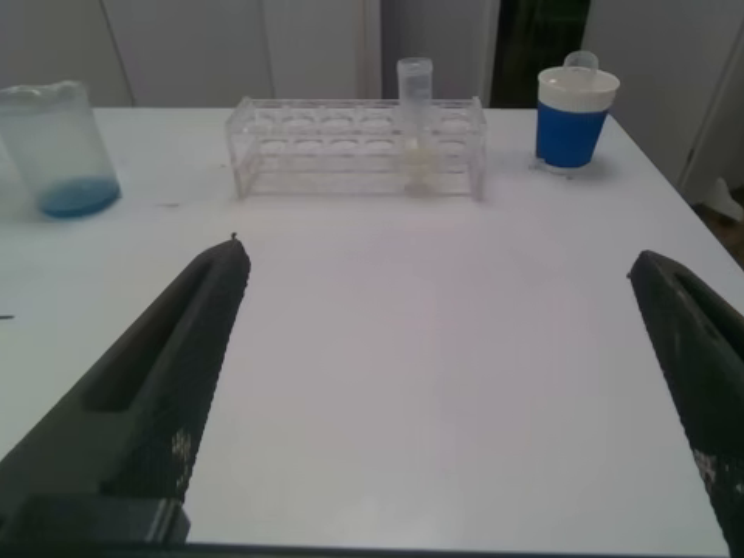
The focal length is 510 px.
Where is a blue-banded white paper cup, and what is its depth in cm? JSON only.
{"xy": [578, 87], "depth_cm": 48.0}
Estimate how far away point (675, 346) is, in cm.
10.2
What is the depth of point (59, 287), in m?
0.390
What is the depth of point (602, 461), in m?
0.274
